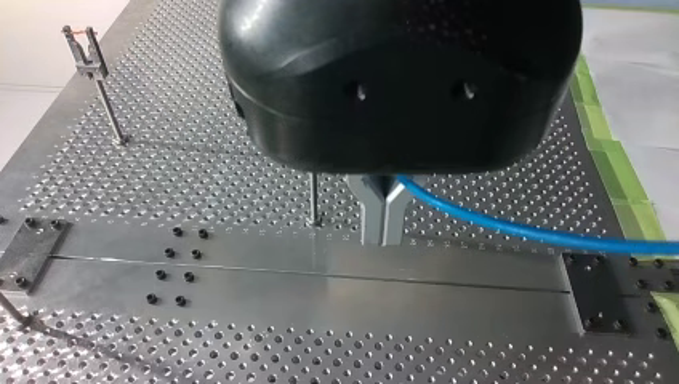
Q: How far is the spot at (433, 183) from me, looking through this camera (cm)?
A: approx. 64.2 cm
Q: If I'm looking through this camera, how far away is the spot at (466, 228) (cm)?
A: approx. 59.1 cm
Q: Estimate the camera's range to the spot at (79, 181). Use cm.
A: approx. 62.3 cm
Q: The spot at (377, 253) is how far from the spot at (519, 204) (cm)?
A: approx. 20.2 cm
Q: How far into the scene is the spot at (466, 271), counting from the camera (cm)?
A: approx. 55.2 cm
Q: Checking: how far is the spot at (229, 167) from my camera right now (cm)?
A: approx. 65.0 cm
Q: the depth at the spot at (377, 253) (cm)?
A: approx. 56.5 cm
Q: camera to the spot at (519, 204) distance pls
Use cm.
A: approx. 62.1 cm
